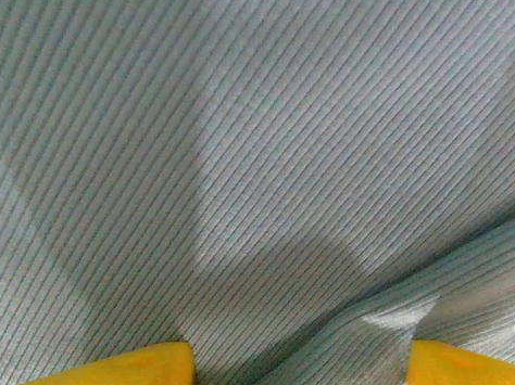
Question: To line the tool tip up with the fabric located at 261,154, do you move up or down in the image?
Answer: up

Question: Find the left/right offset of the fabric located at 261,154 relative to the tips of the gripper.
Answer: left 0.6 cm

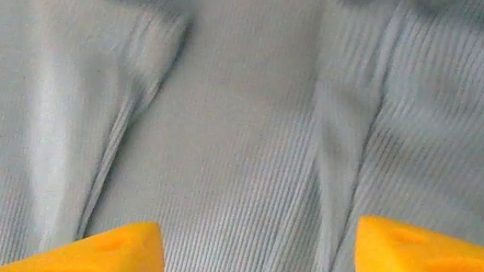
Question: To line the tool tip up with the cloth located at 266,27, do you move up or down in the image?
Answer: up

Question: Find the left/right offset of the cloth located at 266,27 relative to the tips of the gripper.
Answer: right 0.3 cm

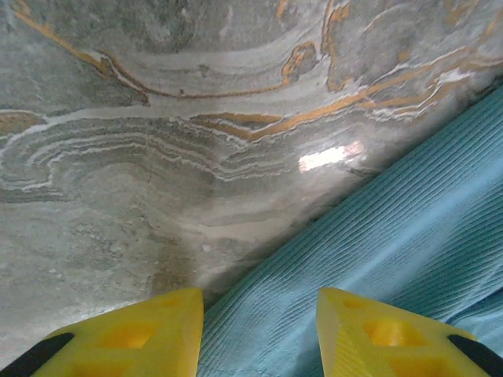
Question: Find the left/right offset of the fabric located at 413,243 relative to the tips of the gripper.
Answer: right 5.4 cm

